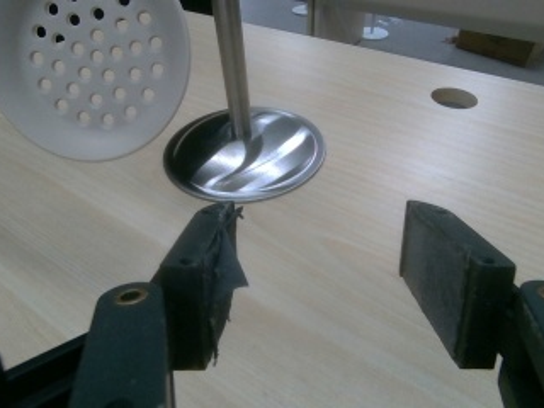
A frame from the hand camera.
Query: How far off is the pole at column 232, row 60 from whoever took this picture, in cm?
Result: 28.7
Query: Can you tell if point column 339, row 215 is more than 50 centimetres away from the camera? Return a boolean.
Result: False
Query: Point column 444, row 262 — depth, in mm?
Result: 79
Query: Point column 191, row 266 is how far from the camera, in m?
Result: 0.070
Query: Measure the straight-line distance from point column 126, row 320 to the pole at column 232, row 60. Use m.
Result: 0.261
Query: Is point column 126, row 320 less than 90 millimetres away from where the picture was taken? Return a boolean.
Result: True
